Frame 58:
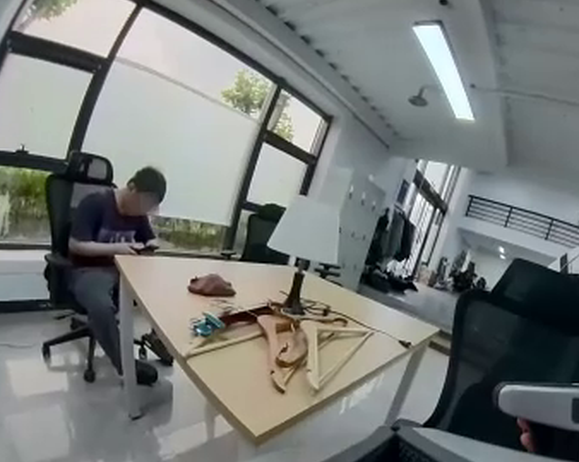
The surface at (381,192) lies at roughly 3.65 m from the camera.
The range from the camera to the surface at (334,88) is 3.12 m.
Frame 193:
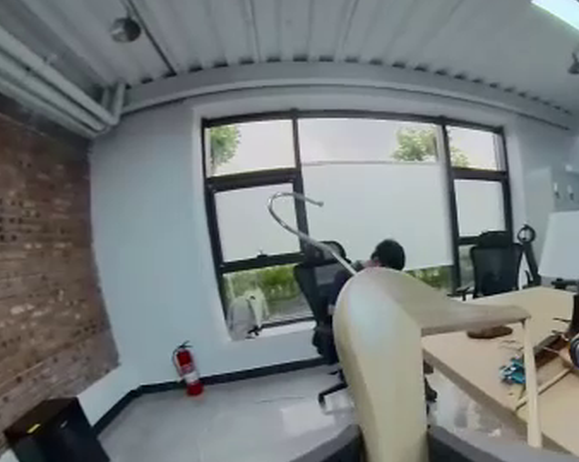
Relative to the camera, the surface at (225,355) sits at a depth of 2.36 m.
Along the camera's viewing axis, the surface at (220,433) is 1.46 m out.
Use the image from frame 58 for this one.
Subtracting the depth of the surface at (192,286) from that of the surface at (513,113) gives 1.23 m.
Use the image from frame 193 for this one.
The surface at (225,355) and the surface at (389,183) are 2.42 m apart.
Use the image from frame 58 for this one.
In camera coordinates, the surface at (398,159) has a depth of 4.51 m.
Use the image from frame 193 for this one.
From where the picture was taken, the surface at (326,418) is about 1.39 m away.
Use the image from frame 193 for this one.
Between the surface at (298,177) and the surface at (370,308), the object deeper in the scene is the surface at (298,177).
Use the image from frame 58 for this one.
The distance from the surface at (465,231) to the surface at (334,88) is 3.57 m.
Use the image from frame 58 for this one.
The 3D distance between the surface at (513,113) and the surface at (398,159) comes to 2.46 m.
